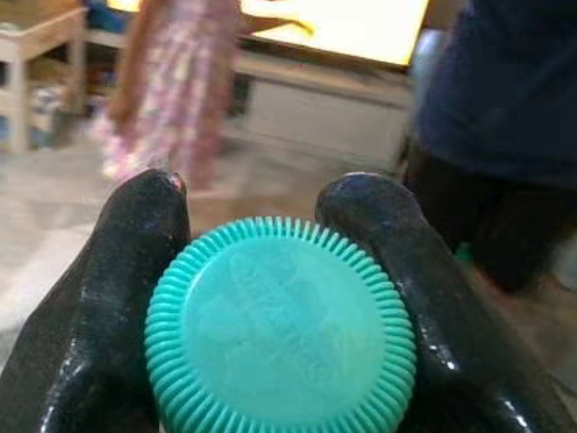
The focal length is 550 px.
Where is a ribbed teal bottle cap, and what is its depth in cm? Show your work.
Pixel: (278, 357)
Endpoints: (147, 358), (415, 358)
Size in the image = 415 - 147 = 268 px
True size ≈ 3.1 cm
Distance = focal length * true size / size in the image = 550 * 3.1 / 268 = 6.4 cm
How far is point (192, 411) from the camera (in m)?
0.06
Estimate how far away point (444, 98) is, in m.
0.89
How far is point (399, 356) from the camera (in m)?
0.06
